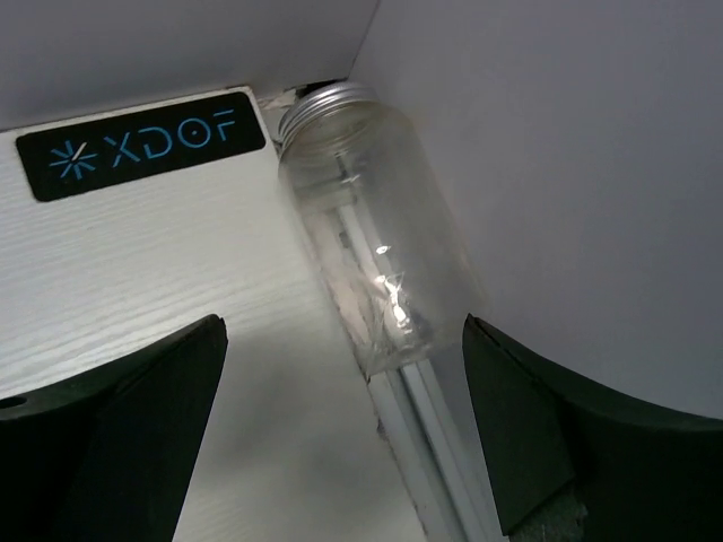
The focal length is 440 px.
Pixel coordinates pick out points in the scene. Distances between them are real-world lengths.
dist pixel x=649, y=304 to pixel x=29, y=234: 0.248 m
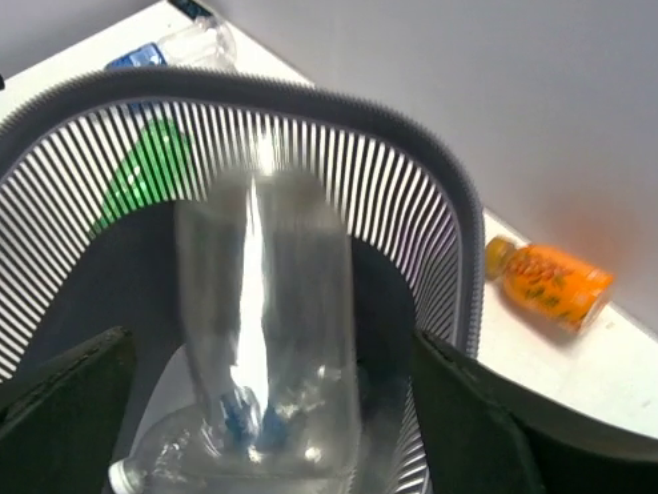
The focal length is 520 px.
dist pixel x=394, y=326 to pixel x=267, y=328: 0.102 m
